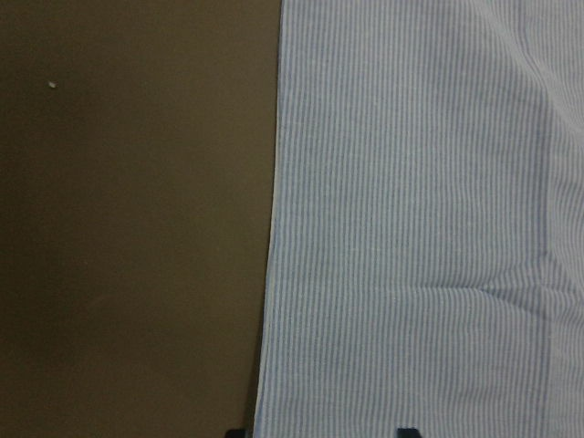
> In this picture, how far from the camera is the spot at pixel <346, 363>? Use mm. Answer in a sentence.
The spot at pixel <346, 363> is at a depth of 191 millimeters.
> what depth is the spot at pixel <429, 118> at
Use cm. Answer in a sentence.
In camera coordinates, the spot at pixel <429, 118> has a depth of 21.1 centimeters.
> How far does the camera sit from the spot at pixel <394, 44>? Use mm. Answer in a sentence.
The spot at pixel <394, 44> lies at roughly 214 millimeters from the camera.
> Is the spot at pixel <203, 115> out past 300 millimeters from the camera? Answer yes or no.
No
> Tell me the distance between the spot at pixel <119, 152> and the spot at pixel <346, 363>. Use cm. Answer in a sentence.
The direct distance between the spot at pixel <119, 152> and the spot at pixel <346, 363> works out to 13.8 centimeters.
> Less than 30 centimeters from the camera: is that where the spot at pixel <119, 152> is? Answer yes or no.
Yes
